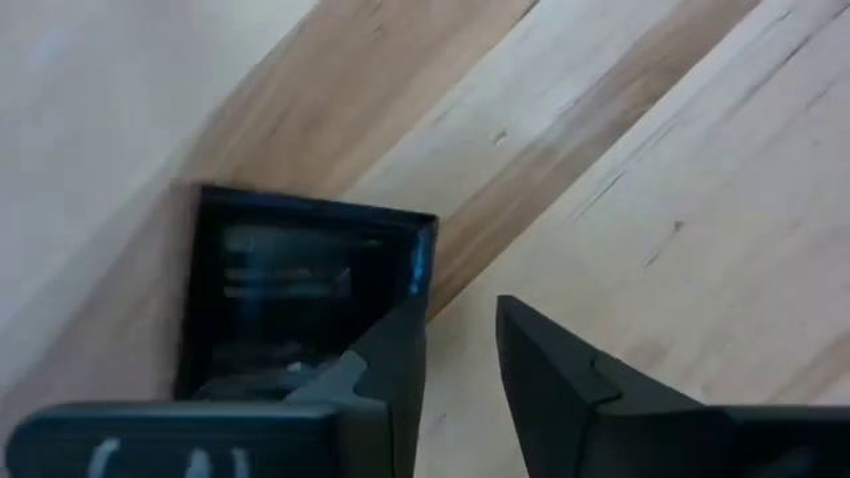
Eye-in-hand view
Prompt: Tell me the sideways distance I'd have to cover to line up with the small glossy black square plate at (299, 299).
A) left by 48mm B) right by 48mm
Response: A

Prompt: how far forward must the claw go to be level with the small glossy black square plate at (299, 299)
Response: 15mm

